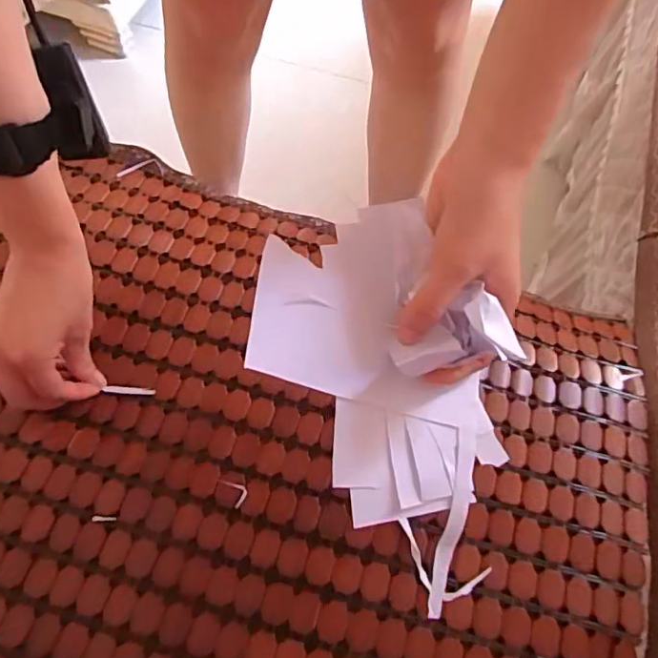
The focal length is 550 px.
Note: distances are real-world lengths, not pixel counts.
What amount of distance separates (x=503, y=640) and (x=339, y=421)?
183mm

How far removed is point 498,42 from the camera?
264 mm

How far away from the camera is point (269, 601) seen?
0.343 m

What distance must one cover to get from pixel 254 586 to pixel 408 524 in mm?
107

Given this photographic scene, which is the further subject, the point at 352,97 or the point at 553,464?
the point at 352,97

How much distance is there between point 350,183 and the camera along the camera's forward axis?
1.052 meters

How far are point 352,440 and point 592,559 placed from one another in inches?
8.02

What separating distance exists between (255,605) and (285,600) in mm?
19

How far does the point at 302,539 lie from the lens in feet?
1.185

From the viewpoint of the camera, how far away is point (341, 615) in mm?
341

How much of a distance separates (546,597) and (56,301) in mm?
364

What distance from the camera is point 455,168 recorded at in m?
0.287

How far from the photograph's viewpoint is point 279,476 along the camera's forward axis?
381 millimetres

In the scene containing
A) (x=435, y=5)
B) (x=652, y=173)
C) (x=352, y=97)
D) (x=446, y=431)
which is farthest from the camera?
(x=352, y=97)

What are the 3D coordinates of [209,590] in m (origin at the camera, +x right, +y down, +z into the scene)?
(-0.075, 0.165, 0.345)

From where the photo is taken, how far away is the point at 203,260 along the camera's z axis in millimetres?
454

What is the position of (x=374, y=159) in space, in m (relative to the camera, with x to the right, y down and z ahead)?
(0.058, -0.216, 0.708)

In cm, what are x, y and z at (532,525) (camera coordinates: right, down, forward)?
(13.8, 13.3, 37.3)

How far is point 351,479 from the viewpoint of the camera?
28.5cm

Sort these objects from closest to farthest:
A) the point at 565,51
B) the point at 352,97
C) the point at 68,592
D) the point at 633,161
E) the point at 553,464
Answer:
1. the point at 565,51
2. the point at 68,592
3. the point at 553,464
4. the point at 633,161
5. the point at 352,97

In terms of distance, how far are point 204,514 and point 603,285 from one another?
0.532m

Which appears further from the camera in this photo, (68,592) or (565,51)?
(68,592)

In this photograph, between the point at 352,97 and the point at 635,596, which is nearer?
the point at 635,596
